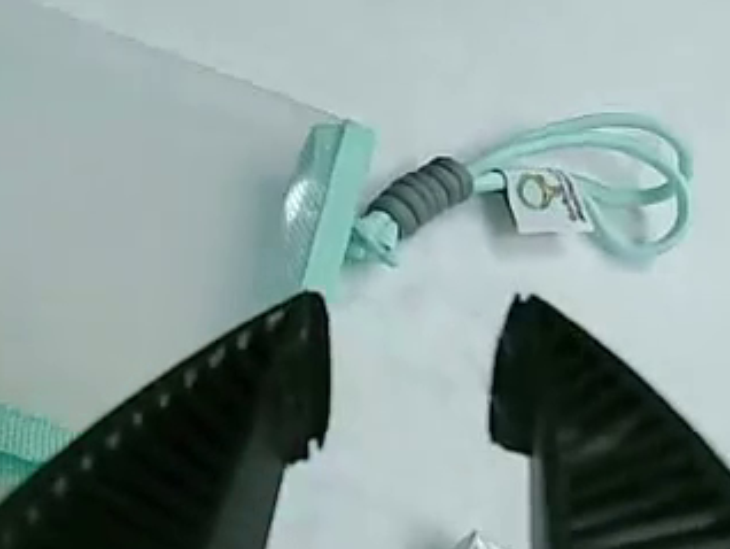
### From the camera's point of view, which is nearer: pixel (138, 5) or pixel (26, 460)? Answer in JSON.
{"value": "pixel (26, 460)"}

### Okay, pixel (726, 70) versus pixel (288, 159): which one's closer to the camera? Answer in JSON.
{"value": "pixel (288, 159)"}

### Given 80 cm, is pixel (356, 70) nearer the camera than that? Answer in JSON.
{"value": true}

